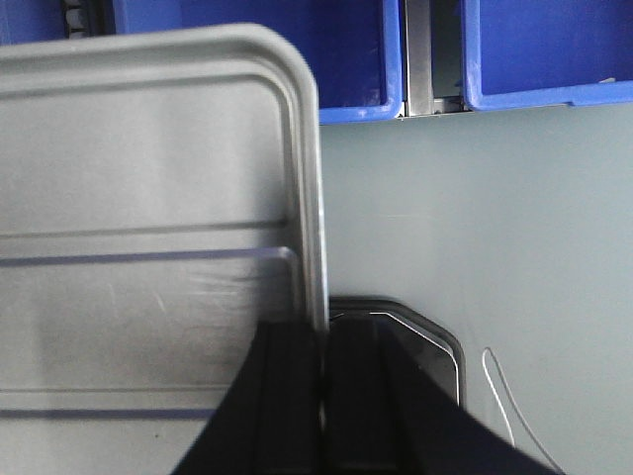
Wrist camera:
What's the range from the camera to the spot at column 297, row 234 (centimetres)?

12.5 cm.

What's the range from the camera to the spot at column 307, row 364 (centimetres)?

8.4 cm.

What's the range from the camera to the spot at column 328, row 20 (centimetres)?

74.9 cm.

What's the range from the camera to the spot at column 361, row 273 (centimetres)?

108.5 cm.

